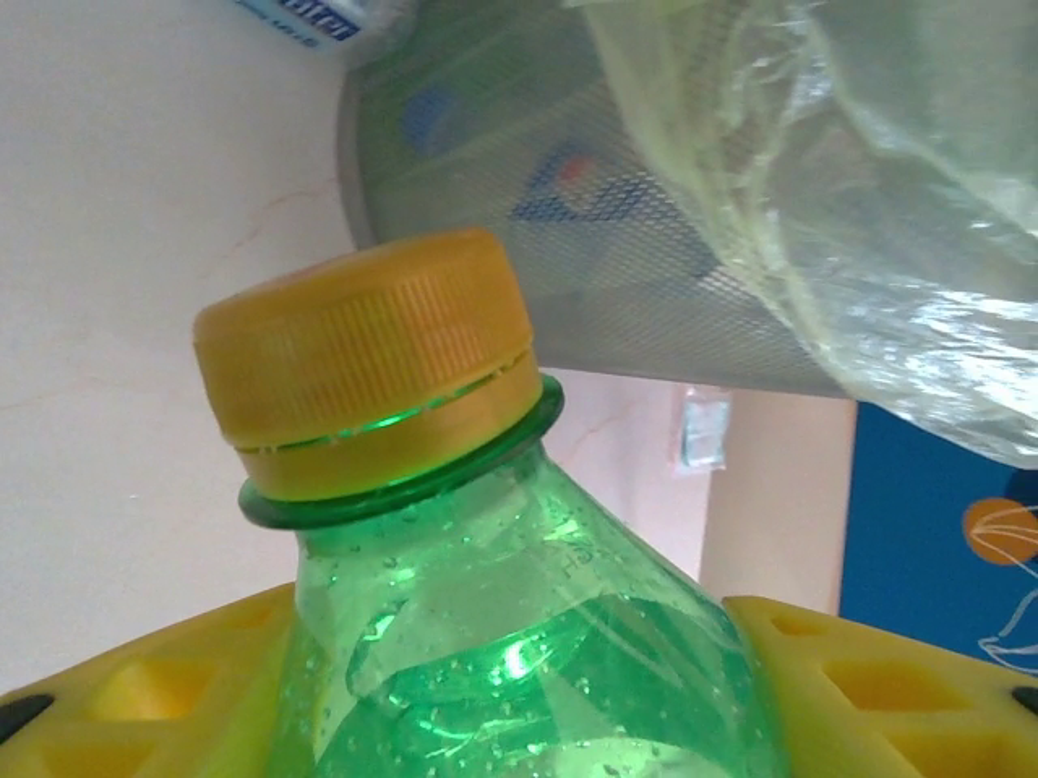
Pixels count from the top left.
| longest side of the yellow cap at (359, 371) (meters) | 0.038 |
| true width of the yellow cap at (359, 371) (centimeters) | 2.4 |
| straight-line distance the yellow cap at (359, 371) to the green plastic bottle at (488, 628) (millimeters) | 32 |
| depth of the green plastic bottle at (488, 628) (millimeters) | 72 |
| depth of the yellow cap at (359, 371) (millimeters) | 64 |
